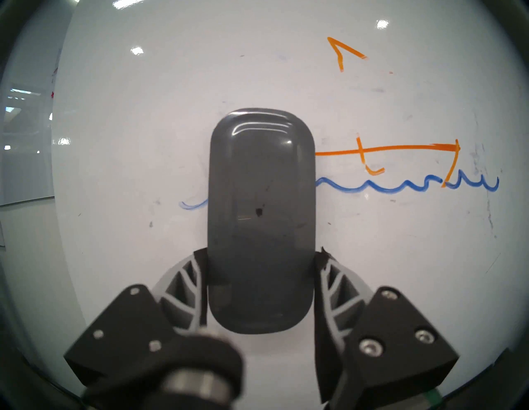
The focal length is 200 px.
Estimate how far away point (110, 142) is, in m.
0.143
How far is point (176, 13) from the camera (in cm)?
12.8
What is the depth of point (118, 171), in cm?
14.5
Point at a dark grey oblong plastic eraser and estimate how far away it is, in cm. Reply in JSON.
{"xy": [261, 205], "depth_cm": 11.0}
